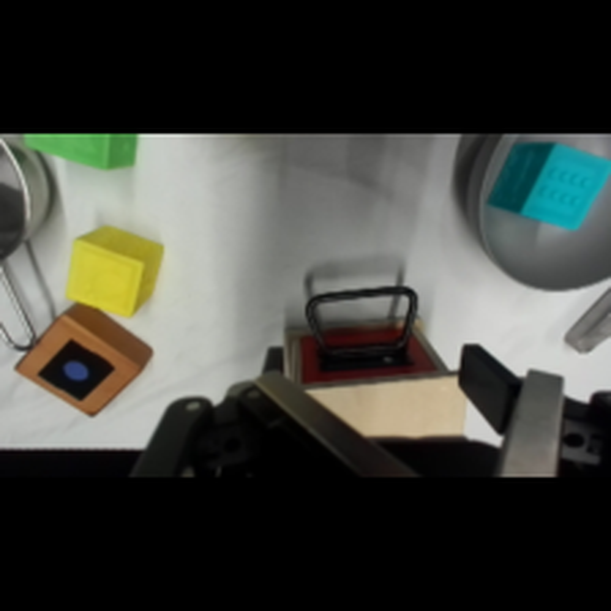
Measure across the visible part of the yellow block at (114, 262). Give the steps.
Actual size: about 7.0 cm
Endpoints: (100, 306), (124, 233)
Size in pixels = sqrt((124 - 100)^2 + (306 - 233)^2) = 77 px
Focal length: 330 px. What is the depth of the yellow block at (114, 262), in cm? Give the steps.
Distance = focal length * actual size / size in pixels = 330 * 7.0 / 77 = 30.0 cm
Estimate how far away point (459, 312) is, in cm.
37.4
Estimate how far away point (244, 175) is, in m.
0.304
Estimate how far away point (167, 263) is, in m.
0.333
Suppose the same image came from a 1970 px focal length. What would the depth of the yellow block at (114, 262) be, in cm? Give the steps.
Distance = focal length * actual size / size in pixels = 1970 * 7.0 / 77 = 179.1 cm
